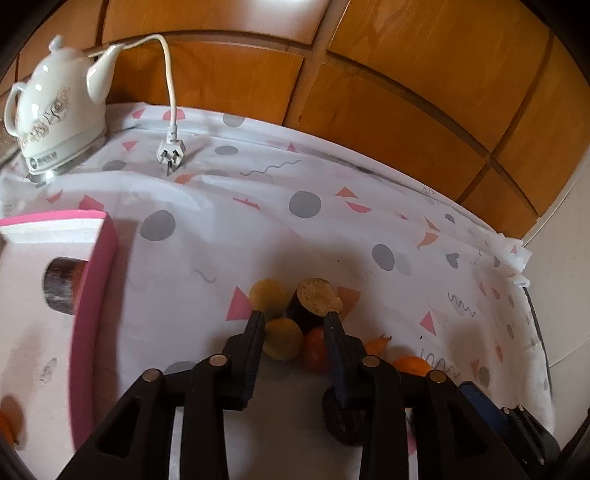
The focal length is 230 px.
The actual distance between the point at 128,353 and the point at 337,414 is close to 5 inches.
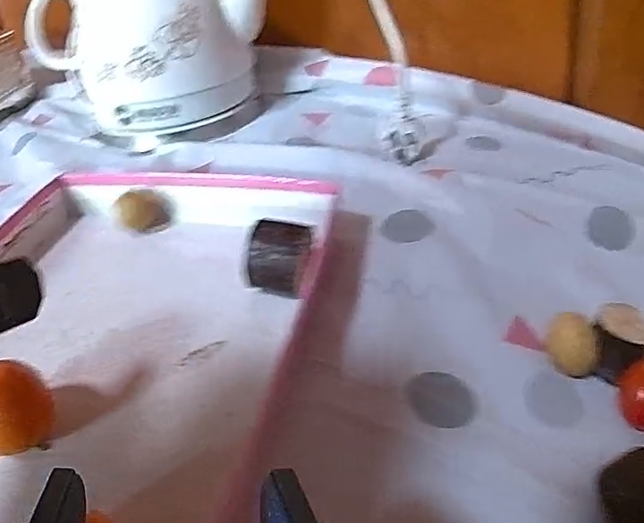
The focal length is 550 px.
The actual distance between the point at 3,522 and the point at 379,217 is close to 10 inches.
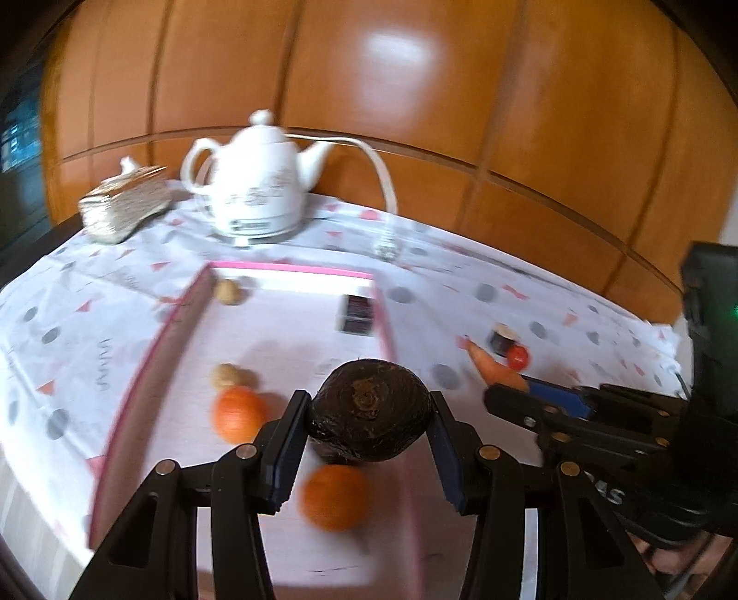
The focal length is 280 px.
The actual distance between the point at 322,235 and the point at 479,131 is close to 13 inches.
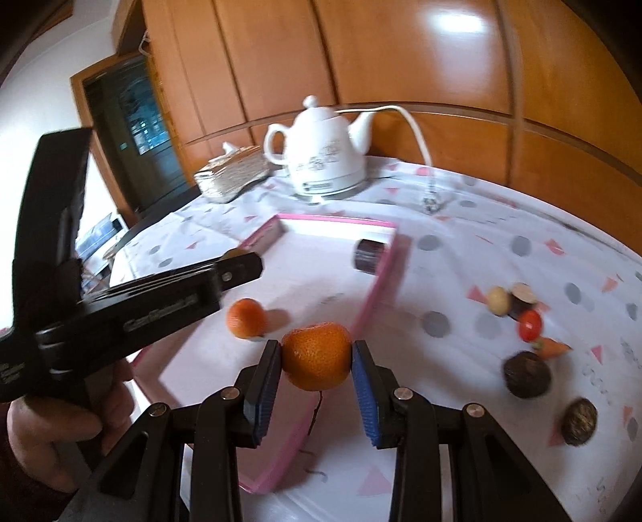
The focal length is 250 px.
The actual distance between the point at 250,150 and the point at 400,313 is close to 22 inches.
